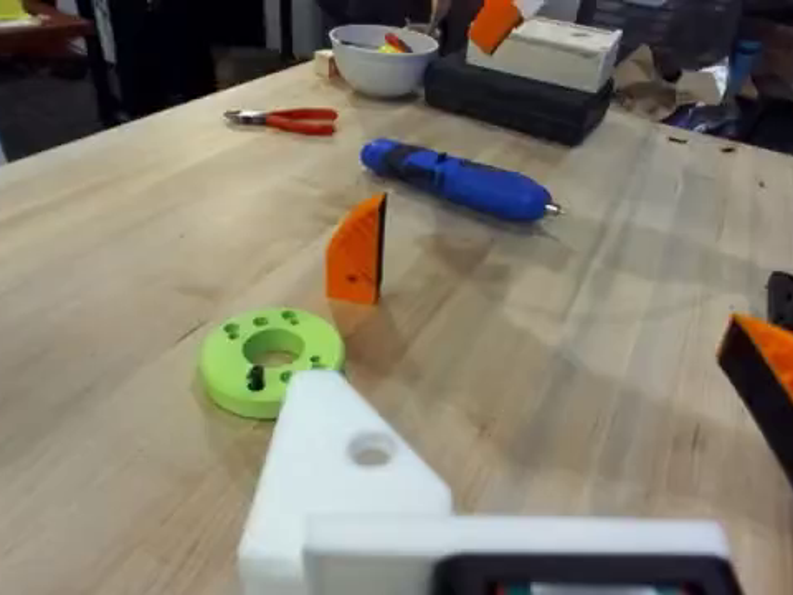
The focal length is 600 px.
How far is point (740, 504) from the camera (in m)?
0.355
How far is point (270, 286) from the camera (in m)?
0.469
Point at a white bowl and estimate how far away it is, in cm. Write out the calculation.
Location: (382, 58)
Opposite edges: (334, 61), (428, 61)
Apparent span = 428 - 334 = 94 px
Physical span ≈ 12.9 cm
Distance from the camera = focal length × physical span / apparent span = 600 × 12.9 / 94 = 82.3 cm
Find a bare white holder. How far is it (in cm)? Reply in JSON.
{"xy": [337, 481], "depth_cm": 12.4}
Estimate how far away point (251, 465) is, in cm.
33.6
